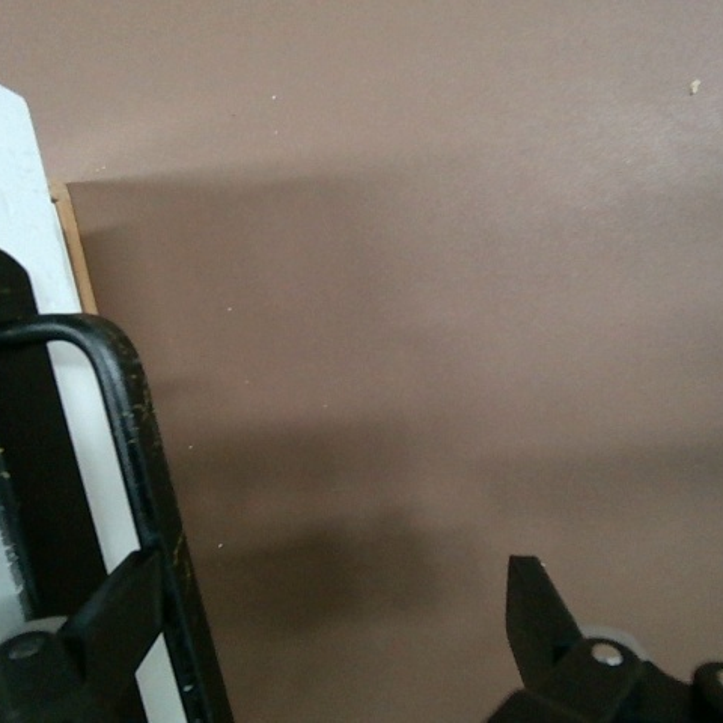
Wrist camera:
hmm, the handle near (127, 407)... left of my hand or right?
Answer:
Left.
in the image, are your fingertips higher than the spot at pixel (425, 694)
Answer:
Yes.
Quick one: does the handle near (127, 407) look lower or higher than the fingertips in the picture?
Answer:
Higher.
